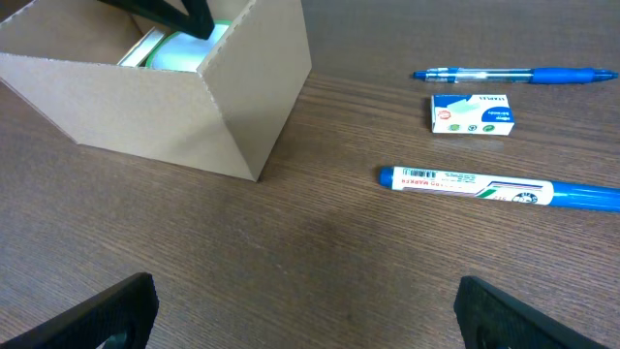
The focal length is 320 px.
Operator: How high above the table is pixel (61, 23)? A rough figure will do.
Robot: Approx. 0.09 metres
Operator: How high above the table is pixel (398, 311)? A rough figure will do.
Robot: Approx. 0.00 metres
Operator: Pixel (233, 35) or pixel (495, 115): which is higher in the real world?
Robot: Pixel (233, 35)
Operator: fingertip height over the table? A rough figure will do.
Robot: Approx. 0.10 metres
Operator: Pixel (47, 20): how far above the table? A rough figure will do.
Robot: Approx. 0.09 metres
